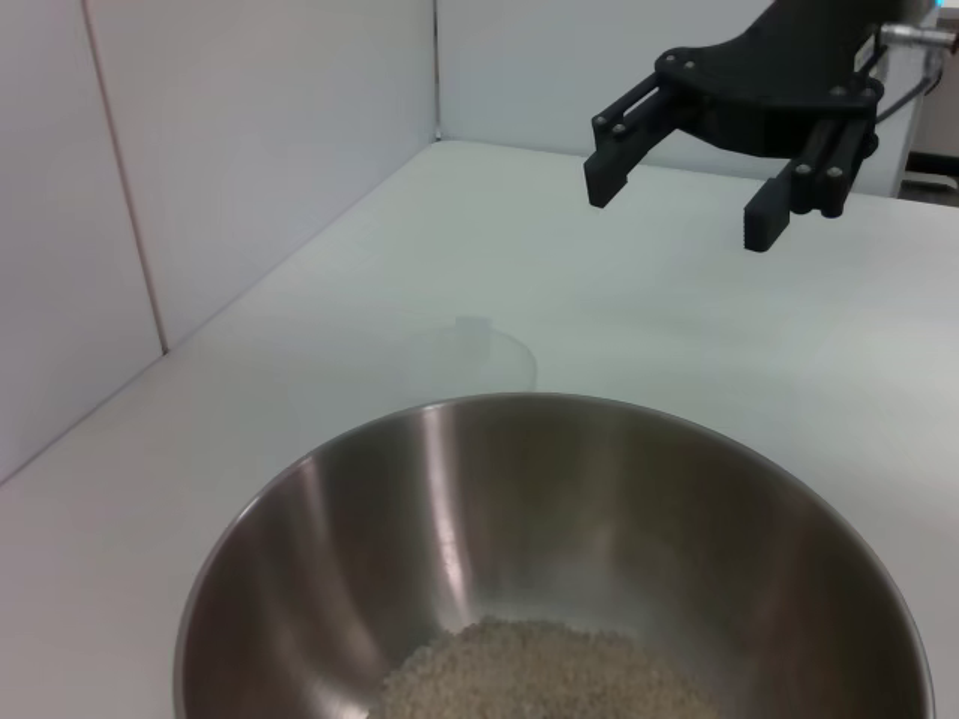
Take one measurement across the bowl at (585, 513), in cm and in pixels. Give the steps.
Actual size ≈ 21.2 cm
Opposite edges: (210, 556), (874, 556)
Size in the image = 874 - 210 = 664 px
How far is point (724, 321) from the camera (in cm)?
57.9
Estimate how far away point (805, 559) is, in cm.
32.2
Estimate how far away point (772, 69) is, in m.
0.35
